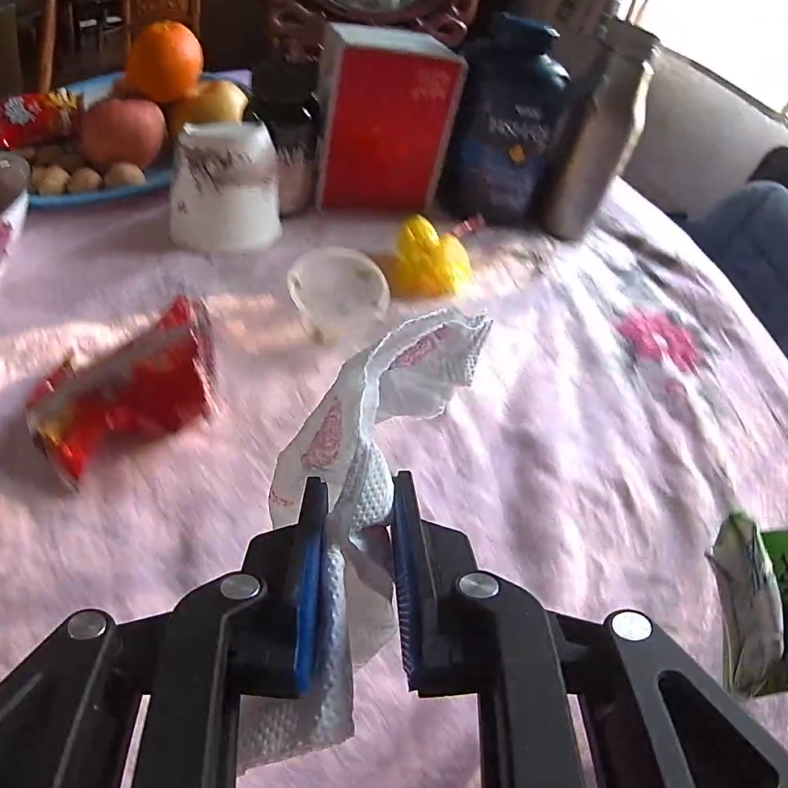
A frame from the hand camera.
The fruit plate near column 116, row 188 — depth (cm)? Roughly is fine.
about 35 centimeters
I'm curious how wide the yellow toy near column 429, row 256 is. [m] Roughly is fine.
about 0.05 meters
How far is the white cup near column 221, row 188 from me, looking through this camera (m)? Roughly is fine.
about 0.30 meters
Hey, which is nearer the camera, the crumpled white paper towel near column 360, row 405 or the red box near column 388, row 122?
the crumpled white paper towel
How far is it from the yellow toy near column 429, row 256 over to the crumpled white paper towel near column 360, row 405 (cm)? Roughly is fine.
about 21 centimeters
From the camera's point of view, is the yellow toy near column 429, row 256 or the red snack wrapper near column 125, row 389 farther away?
the yellow toy
